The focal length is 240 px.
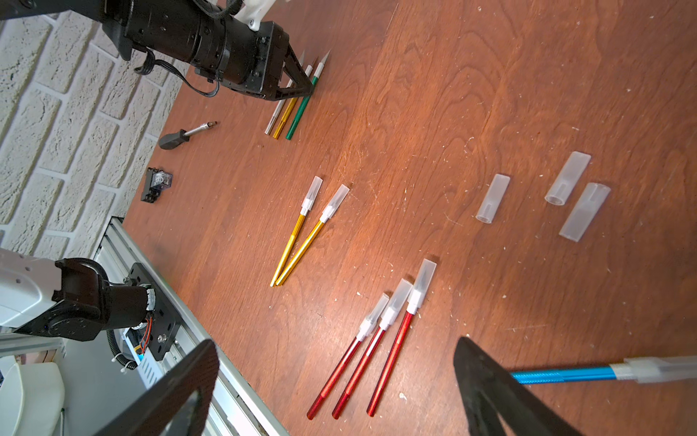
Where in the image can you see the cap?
(663,367)

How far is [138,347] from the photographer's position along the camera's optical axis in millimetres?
412

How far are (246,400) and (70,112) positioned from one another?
0.639m

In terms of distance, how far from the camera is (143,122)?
0.602m

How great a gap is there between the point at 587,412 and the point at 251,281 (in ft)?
1.081

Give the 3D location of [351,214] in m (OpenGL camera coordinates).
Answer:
(0.017, -0.001, -0.278)

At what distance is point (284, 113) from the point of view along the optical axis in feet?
1.225

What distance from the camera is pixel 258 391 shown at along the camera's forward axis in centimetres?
28.7

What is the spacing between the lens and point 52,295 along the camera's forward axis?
0.311 meters

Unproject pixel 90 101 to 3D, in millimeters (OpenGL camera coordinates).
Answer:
(-526, 225, -523)

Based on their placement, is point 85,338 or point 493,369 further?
point 85,338

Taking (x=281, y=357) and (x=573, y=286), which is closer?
(x=573, y=286)

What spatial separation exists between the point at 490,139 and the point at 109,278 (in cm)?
72.8

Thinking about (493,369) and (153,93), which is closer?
(493,369)

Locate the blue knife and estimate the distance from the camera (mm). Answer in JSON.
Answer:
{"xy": [565, 375], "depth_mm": 165}

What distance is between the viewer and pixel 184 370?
0.232 feet

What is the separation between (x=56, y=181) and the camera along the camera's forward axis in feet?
1.711

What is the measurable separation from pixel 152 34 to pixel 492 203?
1.056 feet

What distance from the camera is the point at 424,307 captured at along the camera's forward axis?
22.2 cm
